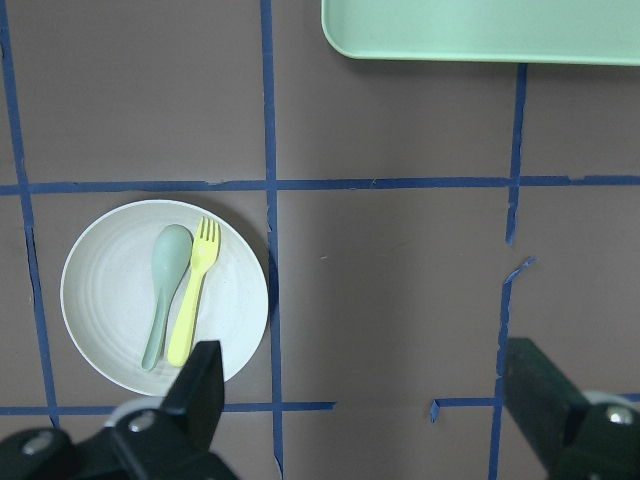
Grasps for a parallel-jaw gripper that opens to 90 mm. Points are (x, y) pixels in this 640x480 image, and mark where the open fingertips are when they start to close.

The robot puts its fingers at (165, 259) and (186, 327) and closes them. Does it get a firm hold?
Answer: No

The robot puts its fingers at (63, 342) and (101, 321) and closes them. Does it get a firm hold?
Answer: Yes

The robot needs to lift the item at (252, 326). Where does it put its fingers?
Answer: [[139, 275], [212, 309]]

